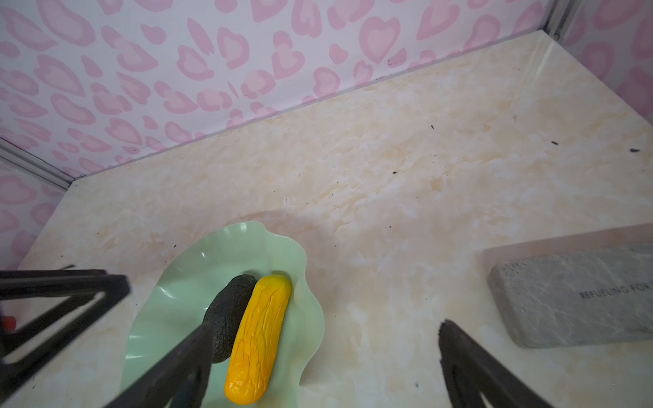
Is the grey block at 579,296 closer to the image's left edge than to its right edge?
No
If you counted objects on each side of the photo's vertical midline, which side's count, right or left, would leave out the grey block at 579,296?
Left
